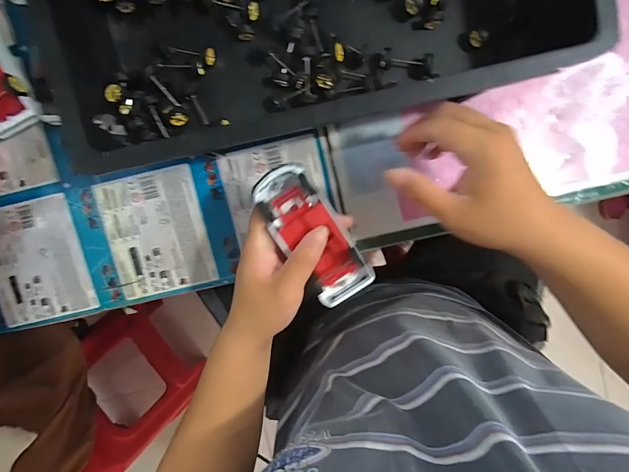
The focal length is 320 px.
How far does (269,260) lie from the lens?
0.926 ft

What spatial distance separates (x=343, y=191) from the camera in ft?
1.179

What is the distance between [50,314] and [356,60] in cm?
44.1

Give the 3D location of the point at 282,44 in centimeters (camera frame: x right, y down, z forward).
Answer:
(-3.2, -19.2, 32.6)

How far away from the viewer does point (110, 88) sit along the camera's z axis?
0.294 meters

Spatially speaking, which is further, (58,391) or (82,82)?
(58,391)

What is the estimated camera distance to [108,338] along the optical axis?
86.1cm

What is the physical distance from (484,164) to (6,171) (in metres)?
0.473

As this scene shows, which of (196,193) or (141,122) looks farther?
(196,193)

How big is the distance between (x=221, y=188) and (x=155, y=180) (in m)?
0.071

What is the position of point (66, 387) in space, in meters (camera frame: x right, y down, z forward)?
(-0.465, 0.283, 0.608)

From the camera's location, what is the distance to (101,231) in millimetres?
362

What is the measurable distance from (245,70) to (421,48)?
185mm

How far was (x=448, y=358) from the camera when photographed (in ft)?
0.902

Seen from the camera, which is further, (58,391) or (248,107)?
(58,391)

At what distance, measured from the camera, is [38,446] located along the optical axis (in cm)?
53.2

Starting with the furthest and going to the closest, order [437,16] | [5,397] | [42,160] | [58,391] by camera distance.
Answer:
[58,391]
[5,397]
[42,160]
[437,16]

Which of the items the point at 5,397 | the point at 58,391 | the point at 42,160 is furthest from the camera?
the point at 58,391

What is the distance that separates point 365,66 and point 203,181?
0.684 feet

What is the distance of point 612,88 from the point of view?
34.0cm

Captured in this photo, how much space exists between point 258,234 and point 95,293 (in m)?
0.230

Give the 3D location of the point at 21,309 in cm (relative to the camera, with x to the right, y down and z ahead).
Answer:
(-33.5, 8.5, 37.1)

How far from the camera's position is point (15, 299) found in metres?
0.368
